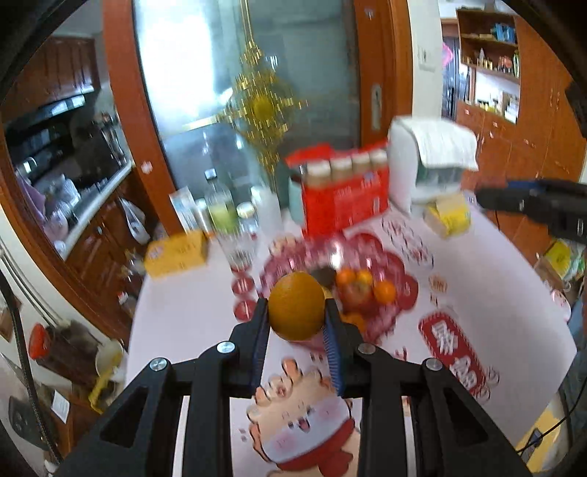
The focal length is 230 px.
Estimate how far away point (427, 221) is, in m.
0.592
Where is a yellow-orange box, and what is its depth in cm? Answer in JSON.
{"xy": [176, 252], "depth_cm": 54.7}
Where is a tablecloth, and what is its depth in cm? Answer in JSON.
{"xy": [477, 293], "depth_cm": 40.3}
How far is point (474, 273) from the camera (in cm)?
44.6
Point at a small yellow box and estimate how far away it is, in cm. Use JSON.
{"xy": [449, 217], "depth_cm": 53.1}
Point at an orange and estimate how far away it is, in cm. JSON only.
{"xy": [296, 310], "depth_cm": 10.5}
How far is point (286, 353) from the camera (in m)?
0.383
